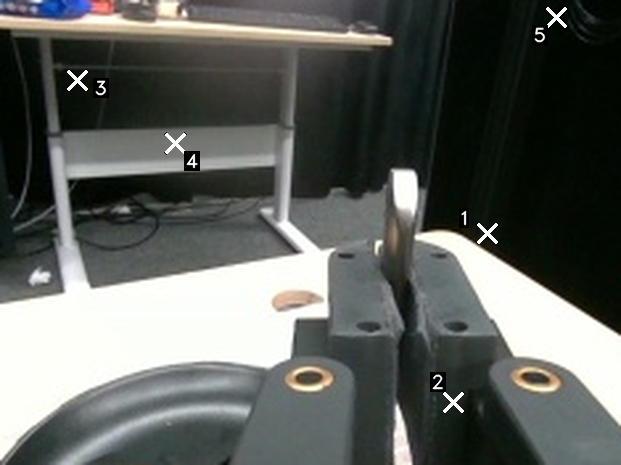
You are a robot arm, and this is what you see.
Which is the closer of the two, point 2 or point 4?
point 2

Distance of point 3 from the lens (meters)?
1.8

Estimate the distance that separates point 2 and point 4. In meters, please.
1.9

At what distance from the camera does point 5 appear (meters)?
1.3

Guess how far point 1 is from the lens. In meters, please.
1.5

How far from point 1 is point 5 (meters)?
0.6

